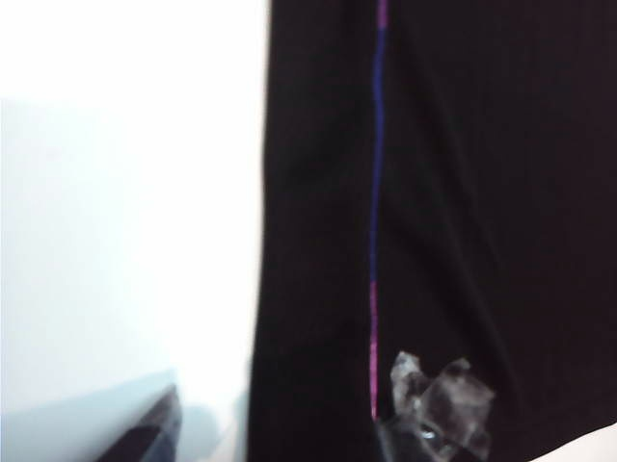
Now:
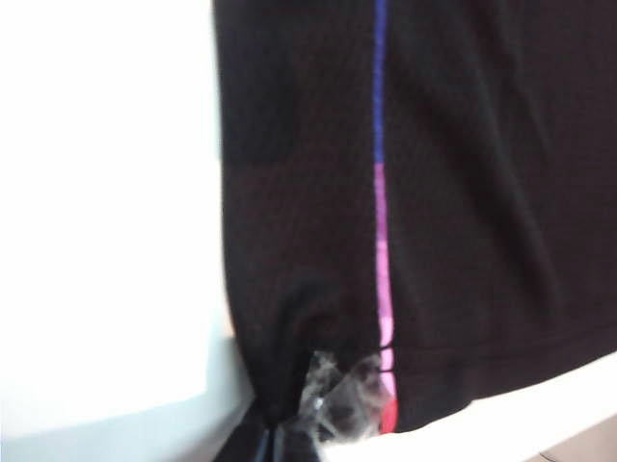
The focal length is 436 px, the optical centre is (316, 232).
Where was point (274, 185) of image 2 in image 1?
[302, 296]
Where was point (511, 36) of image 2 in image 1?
[471, 181]
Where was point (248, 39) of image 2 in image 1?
[290, 193]
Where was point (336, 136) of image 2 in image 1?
[348, 258]
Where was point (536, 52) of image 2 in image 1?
[490, 191]
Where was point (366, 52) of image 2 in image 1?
[370, 198]
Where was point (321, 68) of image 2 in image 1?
[338, 210]
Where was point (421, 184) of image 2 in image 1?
[409, 293]
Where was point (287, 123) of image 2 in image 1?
[314, 250]
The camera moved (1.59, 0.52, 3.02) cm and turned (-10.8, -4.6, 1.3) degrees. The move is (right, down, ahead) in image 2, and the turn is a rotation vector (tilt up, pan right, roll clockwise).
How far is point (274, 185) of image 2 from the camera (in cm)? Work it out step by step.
In image 1: (302, 296)
Lens distortion: small
Without the rotation = (302, 296) rotated by (10.8, 4.6, -1.3) degrees = (338, 213)
Disparity in x = 338 - 274 = 64 px
Pixels from centre = 338 - 316 = 22 px
Depth = (focal length · move right - pixels from centre · move ahead) / disparity = (436 · 1.59 - 22 · 3.02) / 64 = (693.24 - 66.44) / 64 = 626.8 / 64 = 9.8 cm
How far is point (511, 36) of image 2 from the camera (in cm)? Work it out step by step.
In image 1: (471, 181)
Lens distortion: small
Without the rotation = (471, 181) rotated by (10.8, 4.6, -1.3) degrees = (517, 87)
Disparity in y = 87 - 36 = 51 px
Pixels from centre = 87 - 232 = -145 px
Depth = (focal length · move down - pixels from centre · move ahead) / disparity = (436 · 0.52 - (-145) · 3.02) / 51 = (226.72 - (-437.9)) / 51 = 664.62 / 51 = 13.0 cm
